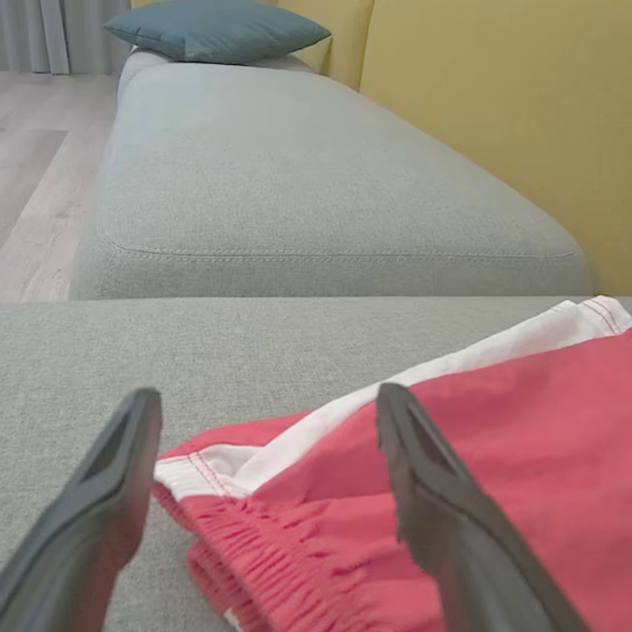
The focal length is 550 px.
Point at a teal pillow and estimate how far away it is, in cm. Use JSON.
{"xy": [203, 30], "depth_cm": 140.2}
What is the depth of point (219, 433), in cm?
19.3
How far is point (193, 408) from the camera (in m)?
0.25
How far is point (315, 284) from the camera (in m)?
0.53
